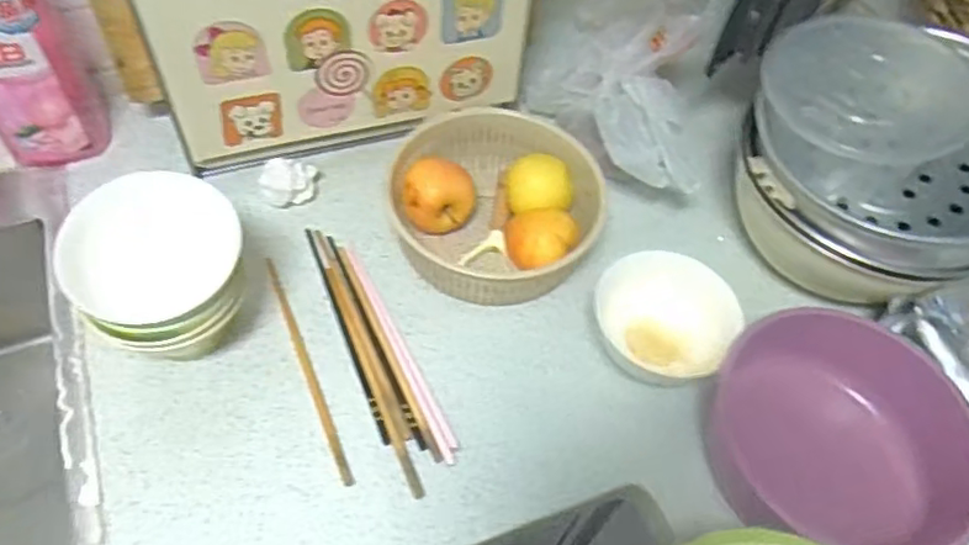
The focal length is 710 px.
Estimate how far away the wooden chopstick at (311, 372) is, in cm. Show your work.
Edges: (268, 258), (350, 486)
Real size ≈ 21.3 cm
Size in the image = sqrt((350 - 268)^2 + (486 - 258)^2) = 242 px
Depth = focal length * real size / size in the image = 710 * 21.3 / 242 = 62.5 cm
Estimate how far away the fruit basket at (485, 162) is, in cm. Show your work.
Edges: (388, 206), (607, 206)
Real size ≈ 21.6 cm
Size in the image = 607 - 388 = 219 px
Depth = focal length * real size / size in the image = 710 * 21.6 / 219 = 70.0 cm
